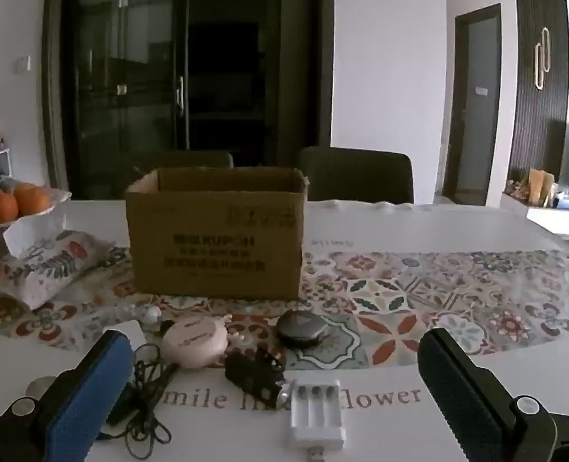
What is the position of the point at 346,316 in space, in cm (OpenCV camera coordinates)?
(8.1, 11.0, 43.4)

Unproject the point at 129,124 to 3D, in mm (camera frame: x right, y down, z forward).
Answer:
(-832, -575, 1675)

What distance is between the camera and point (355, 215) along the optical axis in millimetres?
788

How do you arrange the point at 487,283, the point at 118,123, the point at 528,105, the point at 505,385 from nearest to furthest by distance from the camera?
the point at 505,385
the point at 487,283
the point at 118,123
the point at 528,105

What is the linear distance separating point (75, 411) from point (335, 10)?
5.688 feet

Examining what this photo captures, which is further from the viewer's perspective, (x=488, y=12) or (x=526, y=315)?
(x=488, y=12)

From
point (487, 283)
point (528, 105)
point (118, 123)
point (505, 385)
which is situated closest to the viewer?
point (505, 385)

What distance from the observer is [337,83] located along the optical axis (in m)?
1.524

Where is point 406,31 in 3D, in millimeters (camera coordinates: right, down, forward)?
(606, -980, 1424)

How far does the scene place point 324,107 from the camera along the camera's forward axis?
1.566 m

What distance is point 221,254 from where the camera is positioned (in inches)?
16.95

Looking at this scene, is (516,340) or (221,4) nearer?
(516,340)

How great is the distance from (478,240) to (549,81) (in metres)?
2.674

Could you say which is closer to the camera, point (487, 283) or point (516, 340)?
point (516, 340)

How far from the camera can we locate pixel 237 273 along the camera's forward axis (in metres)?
0.441

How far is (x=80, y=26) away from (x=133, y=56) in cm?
42.2

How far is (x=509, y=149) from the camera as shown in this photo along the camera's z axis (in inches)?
95.14

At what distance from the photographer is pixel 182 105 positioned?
164.0 cm

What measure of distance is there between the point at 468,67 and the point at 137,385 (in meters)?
4.076

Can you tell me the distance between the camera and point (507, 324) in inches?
15.84

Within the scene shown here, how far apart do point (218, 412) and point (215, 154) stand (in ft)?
2.494

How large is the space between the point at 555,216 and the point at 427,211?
226.1 cm

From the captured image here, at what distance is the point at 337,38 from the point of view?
1.439 m
